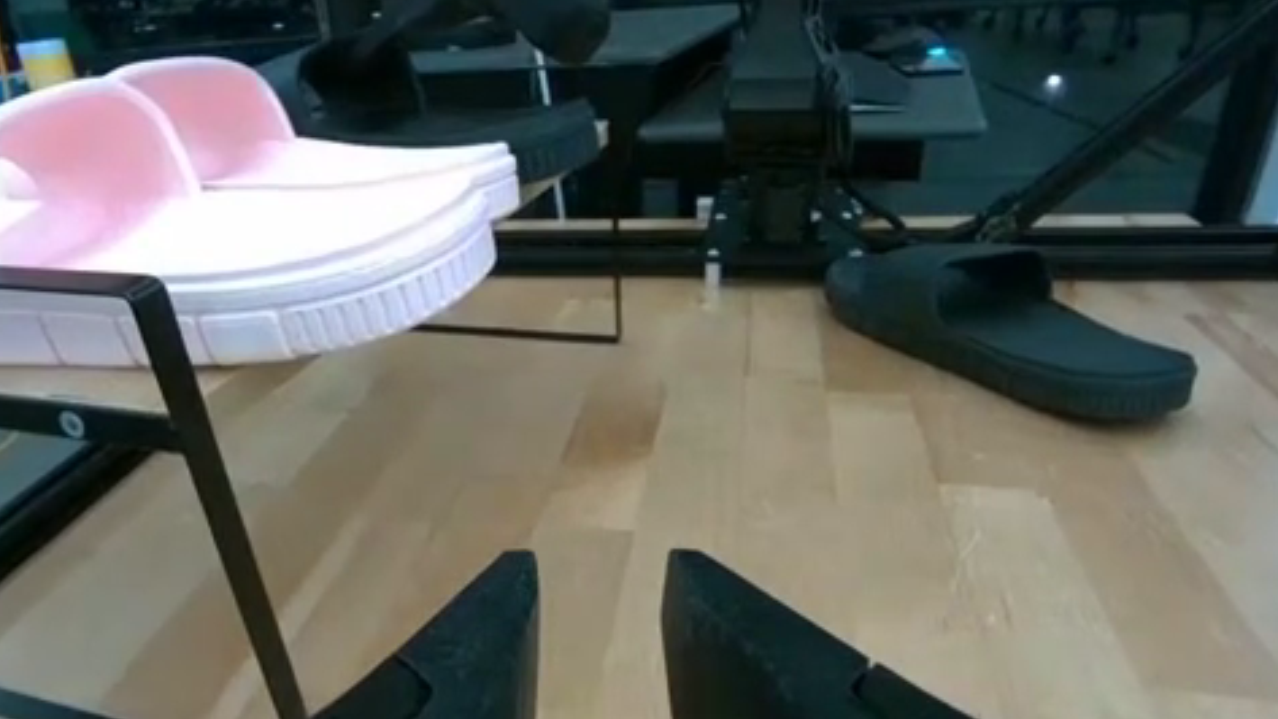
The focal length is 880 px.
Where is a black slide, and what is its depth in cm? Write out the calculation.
Location: (952, 301)
Edge pixels: (863, 257), (1189, 393)
Apparent size = sqrt((1189 - 863)^2 + (393 - 257)^2) = 353 px
Real size: about 21.7 cm
Depth = focal length * real size / apparent size = 880 * 21.7 / 353 = 54.1 cm
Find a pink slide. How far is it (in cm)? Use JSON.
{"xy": [309, 268], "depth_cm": 22.1}
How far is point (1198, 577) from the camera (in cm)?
35.2
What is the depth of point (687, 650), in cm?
9.1
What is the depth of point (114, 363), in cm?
23.9
